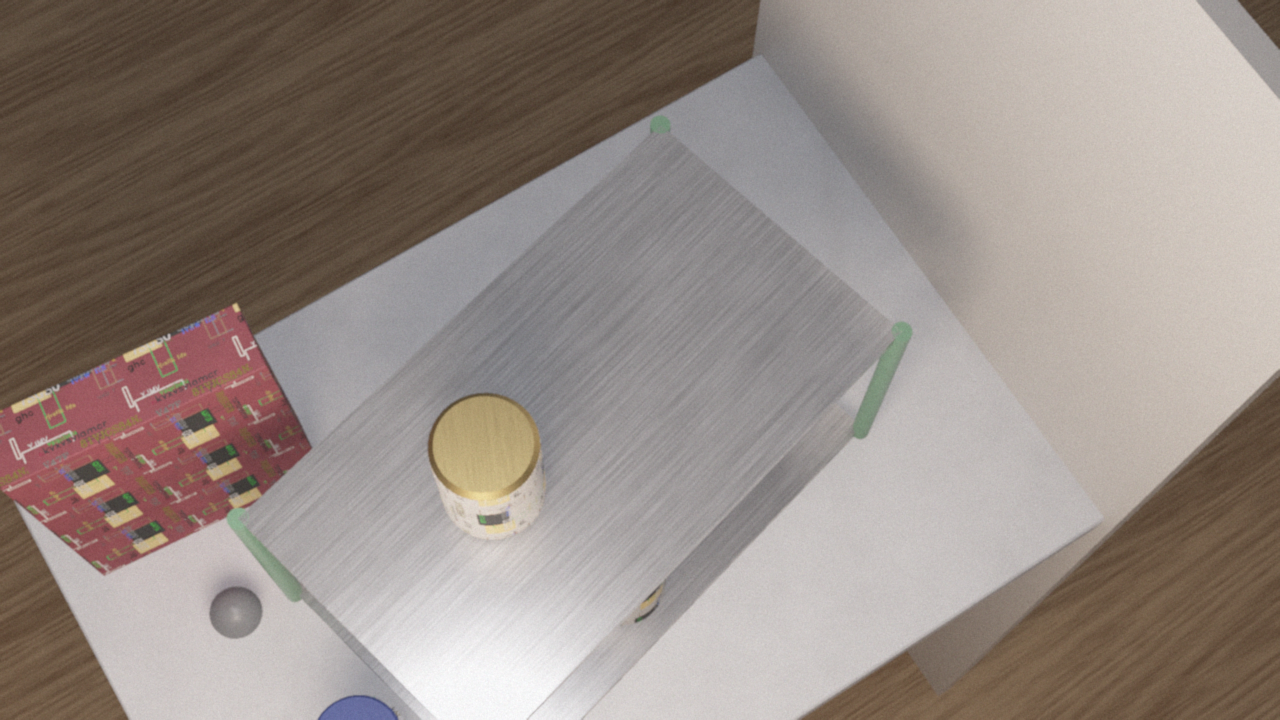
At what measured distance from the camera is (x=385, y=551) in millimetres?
1238

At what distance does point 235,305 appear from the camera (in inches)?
50.10

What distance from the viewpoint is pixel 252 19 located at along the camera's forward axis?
2638mm

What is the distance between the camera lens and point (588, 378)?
1.284 meters

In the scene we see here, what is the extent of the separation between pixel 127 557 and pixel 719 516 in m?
0.526

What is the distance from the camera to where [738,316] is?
1.302 m

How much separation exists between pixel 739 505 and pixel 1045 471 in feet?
0.875

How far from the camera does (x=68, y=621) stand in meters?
2.322

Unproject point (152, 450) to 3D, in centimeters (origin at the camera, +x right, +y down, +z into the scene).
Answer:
(-35.7, 6.6, 129.0)

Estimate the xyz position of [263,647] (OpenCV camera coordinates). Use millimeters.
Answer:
(-310, 237, 1452)

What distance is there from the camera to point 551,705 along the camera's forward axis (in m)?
1.427

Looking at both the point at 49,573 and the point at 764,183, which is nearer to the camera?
the point at 764,183

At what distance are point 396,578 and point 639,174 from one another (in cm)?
35.7

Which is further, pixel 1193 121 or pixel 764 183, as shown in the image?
pixel 764 183

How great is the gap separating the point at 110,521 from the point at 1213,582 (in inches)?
60.99

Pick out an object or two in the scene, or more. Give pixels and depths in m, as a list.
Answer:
- box (152, 442): 1.278 m
- ball (235, 612): 1.419 m

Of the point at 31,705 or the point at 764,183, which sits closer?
the point at 764,183

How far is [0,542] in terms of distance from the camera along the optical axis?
235.8 cm
